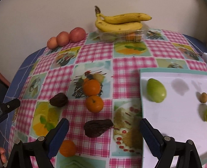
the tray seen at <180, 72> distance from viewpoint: 18 cm
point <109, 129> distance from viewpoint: 17 cm
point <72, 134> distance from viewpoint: 18 cm
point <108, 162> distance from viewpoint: 13 cm
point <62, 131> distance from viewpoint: 8 cm
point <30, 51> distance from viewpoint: 54 cm
